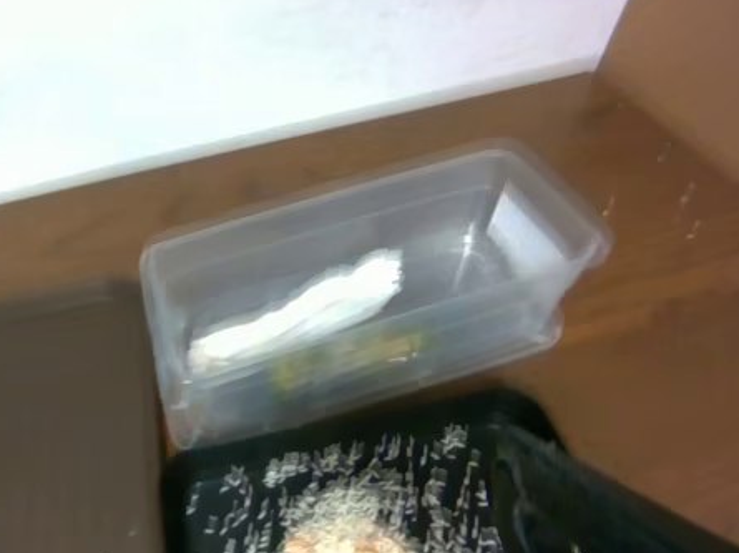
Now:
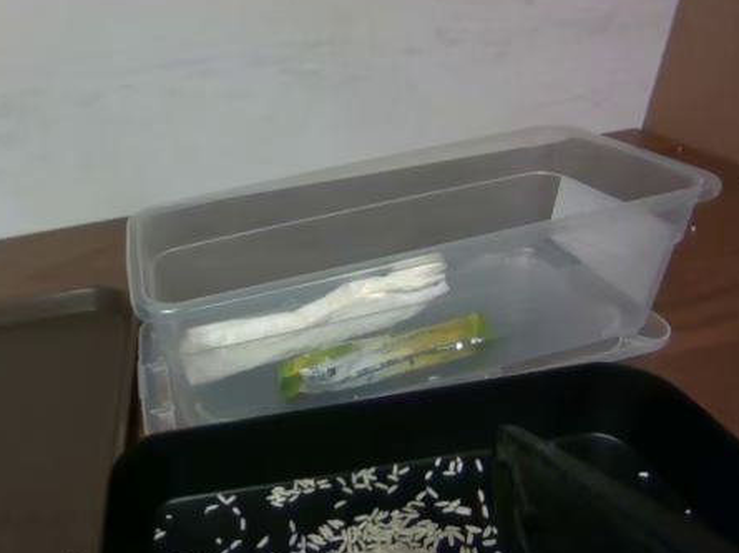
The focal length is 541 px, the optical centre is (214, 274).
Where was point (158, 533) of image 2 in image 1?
[189, 510]
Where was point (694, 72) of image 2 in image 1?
[651, 24]
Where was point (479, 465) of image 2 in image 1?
[409, 452]
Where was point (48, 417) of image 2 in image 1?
[91, 412]
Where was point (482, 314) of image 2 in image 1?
[422, 337]
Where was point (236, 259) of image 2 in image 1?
[228, 272]
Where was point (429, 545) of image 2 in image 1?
[370, 515]
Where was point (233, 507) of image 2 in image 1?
[239, 488]
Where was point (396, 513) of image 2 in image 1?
[350, 491]
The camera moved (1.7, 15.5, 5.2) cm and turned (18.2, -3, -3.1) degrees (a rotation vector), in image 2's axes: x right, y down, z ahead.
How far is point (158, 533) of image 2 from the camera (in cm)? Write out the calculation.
Match in image 1: (189, 510)
Lens distortion: small
With the camera's turn undone = (189, 510) rotated by (-18.2, 3, 3.1) degrees = (194, 755)
Disparity in y = 755 − 533 = 222 px
Pixels from centre = 755 − 274 = 481 px
Depth = (focal length × move down − pixels from centre × move ahead) / disparity = (541 × 15.5 − 481 × 5.2) / 222 = (8385.5 − 2501.2) / 222 = 5884.3 / 222 = 26.5 cm
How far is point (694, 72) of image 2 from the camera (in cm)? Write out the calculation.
Match in image 1: (651, 24)
Lens distortion: small
With the camera's turn undone = (651, 24) rotated by (-18.2, 3, 3.1) degrees = (668, 228)
Disparity in y = 228 − 72 = 156 px
Pixels from centre = 228 − 274 = -46 px
Depth = (focal length × move down − pixels from centre × move ahead) / disparity = (541 × 15.5 − (-46) × 5.2) / 156 = (8385.5 − (-239.2)) / 156 = 8624.7 / 156 = 55.3 cm
